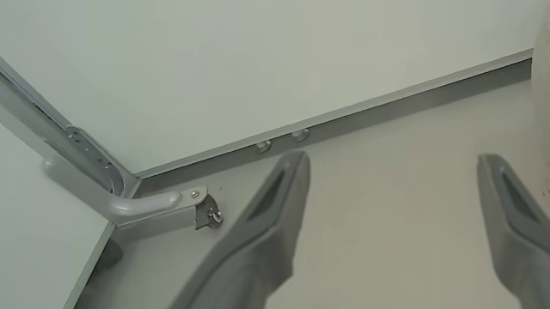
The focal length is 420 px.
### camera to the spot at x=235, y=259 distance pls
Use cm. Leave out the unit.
8

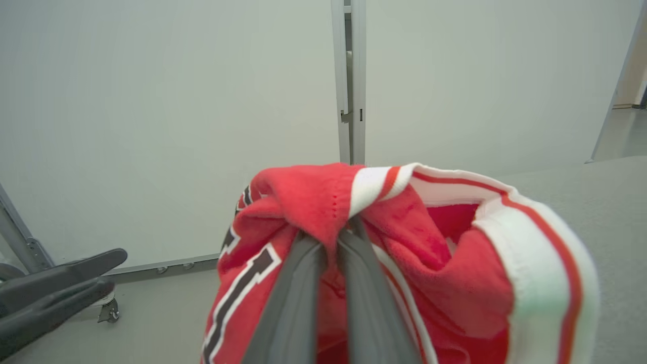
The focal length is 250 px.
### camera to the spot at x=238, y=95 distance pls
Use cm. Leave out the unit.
65

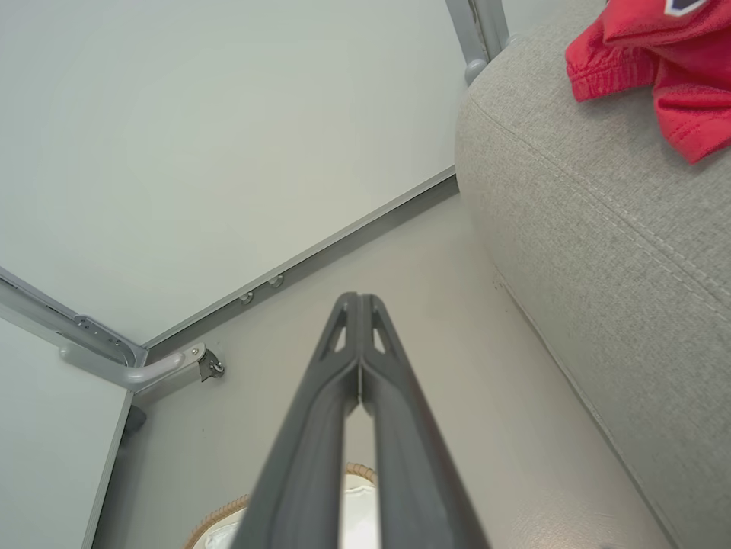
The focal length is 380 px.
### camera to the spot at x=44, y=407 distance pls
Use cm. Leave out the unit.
63

